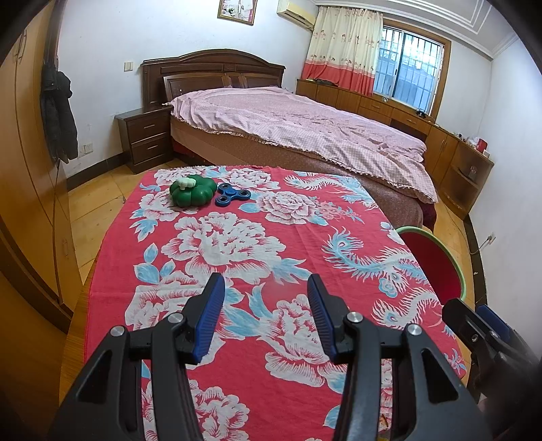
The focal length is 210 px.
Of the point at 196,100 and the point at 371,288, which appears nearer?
the point at 371,288

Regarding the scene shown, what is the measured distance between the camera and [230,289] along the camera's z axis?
10.01 inches

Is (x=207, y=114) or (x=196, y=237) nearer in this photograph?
(x=196, y=237)

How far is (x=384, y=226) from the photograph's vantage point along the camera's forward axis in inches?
15.56

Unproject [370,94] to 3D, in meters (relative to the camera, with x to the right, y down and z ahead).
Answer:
(1.621, -2.073, 2.560)

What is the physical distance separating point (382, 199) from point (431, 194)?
0.243 metres

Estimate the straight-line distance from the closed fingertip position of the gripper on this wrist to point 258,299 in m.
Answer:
0.132

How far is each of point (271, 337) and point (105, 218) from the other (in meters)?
1.403

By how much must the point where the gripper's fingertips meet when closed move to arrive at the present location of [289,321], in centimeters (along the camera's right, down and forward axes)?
(2.6, 8.0, 9.8)

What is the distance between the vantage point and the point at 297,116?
4.686 ft

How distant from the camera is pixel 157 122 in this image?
1.392 meters

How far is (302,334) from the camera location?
0.710 ft

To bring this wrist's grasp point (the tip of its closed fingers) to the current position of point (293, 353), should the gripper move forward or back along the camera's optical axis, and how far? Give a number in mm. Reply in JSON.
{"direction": "forward", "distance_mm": 67}

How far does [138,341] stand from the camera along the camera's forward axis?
6.2 cm

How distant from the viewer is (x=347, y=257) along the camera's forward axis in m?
0.314

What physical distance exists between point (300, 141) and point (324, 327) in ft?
3.309

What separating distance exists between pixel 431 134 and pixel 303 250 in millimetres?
3058

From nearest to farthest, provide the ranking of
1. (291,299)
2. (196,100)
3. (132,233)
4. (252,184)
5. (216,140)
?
(291,299), (132,233), (252,184), (216,140), (196,100)

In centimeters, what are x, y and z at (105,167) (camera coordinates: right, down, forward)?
(-153.5, -54.1, 146.3)

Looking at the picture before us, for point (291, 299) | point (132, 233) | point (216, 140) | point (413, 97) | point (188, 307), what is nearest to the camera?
point (188, 307)

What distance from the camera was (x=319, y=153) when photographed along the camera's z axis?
909mm

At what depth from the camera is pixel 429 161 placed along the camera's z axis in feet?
7.080

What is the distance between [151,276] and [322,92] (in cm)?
353.5

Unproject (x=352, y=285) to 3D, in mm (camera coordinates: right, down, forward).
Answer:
(122, 88, 275)

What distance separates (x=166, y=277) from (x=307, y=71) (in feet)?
12.521

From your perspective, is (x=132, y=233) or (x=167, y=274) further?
(x=132, y=233)

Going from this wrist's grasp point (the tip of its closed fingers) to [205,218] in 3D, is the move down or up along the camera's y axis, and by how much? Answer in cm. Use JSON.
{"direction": "up", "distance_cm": 4.6}
